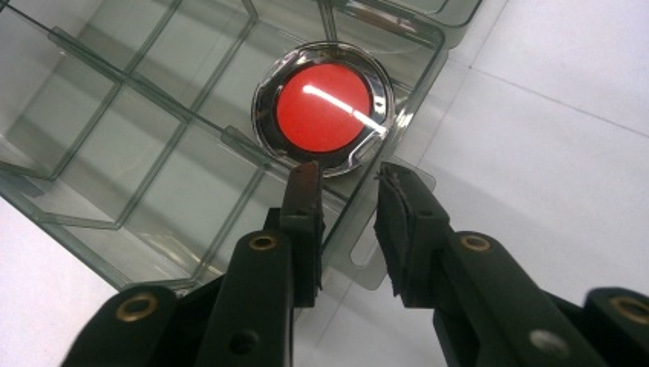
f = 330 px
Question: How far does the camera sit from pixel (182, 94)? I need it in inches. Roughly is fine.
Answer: 7 inches

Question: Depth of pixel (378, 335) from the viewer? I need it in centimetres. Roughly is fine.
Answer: 13 centimetres

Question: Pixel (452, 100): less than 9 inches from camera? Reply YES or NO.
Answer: YES

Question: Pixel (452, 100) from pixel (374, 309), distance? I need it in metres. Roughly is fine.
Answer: 0.10 metres

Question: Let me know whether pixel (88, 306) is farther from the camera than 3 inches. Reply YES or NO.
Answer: YES

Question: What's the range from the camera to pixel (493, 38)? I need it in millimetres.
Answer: 148 millimetres

